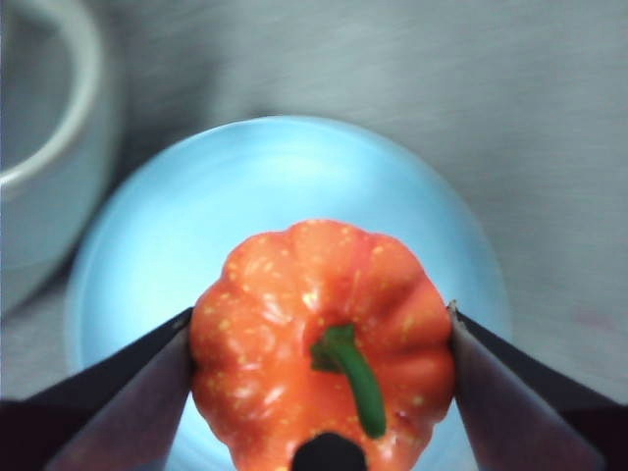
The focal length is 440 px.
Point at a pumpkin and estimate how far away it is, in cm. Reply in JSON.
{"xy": [324, 342], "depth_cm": 10.0}
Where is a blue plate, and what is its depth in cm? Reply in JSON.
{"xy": [285, 195], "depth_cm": 24.0}
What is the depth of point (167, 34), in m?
0.254
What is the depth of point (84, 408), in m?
0.076
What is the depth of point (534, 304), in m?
0.242
